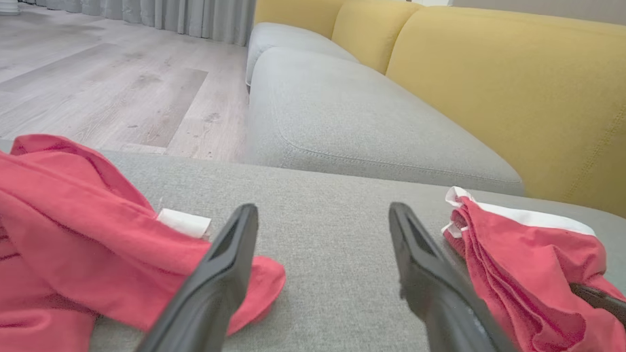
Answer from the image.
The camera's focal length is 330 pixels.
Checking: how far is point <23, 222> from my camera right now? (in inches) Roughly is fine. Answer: 5 in.
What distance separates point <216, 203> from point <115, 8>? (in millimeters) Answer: 3603 mm.
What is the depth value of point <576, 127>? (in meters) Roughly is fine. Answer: 0.65 m.
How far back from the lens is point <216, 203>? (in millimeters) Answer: 285 mm.
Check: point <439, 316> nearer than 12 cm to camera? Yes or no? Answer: Yes.
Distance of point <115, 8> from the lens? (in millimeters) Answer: 3054 mm.
